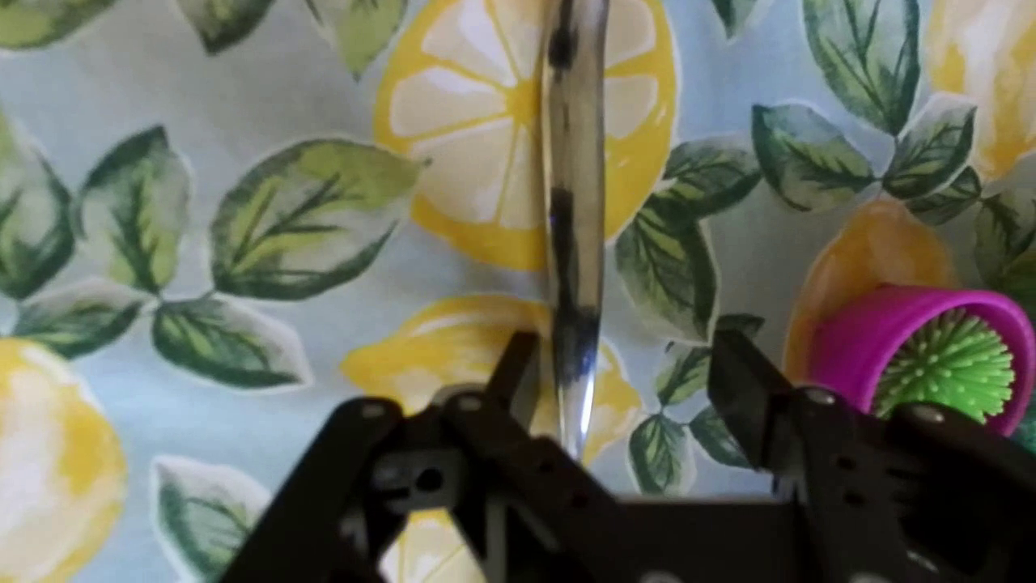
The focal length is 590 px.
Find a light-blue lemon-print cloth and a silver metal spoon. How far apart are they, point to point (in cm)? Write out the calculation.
Light-blue lemon-print cloth: at (323, 88), depth: about 13.5 cm
Silver metal spoon: at (575, 202), depth: about 15.5 cm
Gap in the image plane: about 6.3 cm
Depth gap = 15.5 - 13.5 = 2.0 cm
Straight-line distance = sqrt(gap in the image plane^2 + depth gap^2) = sqrt(6.3^2 + 2.0^2) = 6.6 cm
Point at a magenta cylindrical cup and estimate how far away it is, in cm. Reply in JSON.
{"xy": [855, 341], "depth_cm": 16.5}
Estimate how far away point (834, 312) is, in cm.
18.6
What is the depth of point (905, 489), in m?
0.089
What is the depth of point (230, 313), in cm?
14.4
